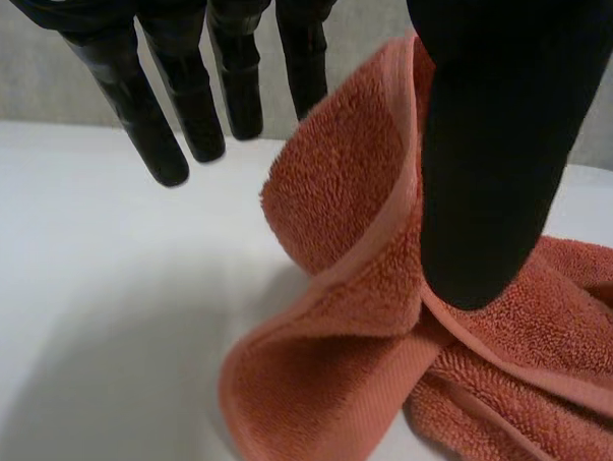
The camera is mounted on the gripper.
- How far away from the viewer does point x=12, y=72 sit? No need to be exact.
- 58 cm
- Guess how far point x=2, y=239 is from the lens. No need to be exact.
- 28 cm
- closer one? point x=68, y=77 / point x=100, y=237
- point x=100, y=237
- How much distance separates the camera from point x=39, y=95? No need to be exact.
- 60 cm
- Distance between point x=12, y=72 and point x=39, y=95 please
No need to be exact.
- 4 cm
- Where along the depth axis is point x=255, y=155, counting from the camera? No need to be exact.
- 58 cm
